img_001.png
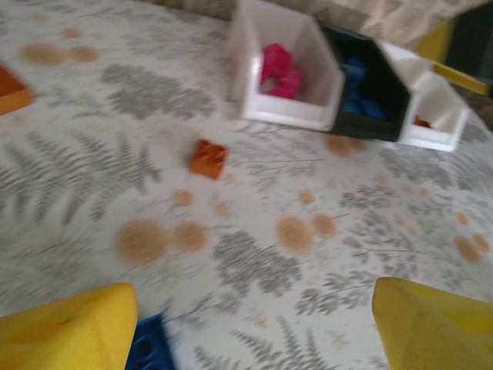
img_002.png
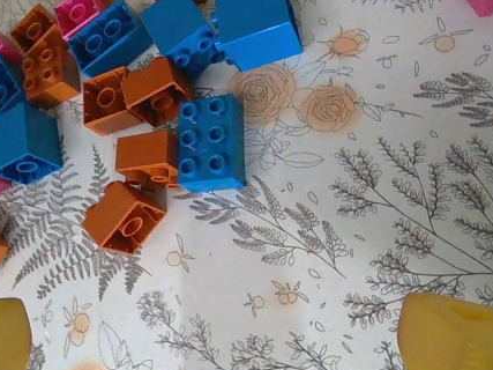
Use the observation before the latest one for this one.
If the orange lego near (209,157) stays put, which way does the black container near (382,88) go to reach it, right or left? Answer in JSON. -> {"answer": "left"}
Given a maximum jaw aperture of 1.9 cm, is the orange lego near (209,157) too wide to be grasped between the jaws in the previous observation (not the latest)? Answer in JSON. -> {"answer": true}
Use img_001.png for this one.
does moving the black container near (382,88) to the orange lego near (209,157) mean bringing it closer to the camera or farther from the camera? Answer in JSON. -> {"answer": "closer"}
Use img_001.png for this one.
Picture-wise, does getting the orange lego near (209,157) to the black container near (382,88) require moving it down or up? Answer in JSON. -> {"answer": "up"}
